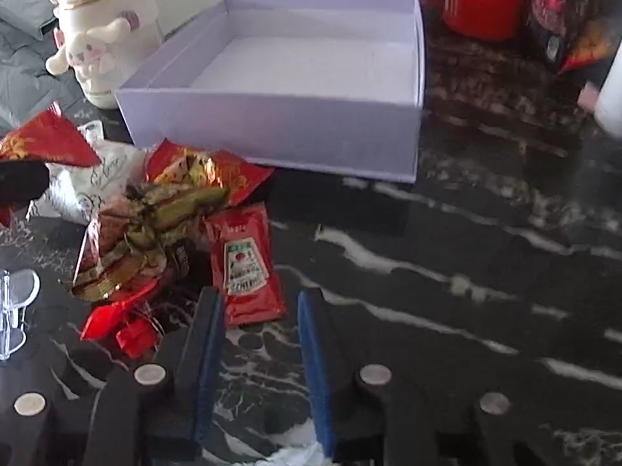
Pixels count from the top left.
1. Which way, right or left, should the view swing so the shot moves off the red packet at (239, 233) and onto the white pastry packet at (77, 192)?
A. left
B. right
A. left
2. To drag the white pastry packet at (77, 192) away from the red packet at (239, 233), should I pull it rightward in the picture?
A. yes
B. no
B. no
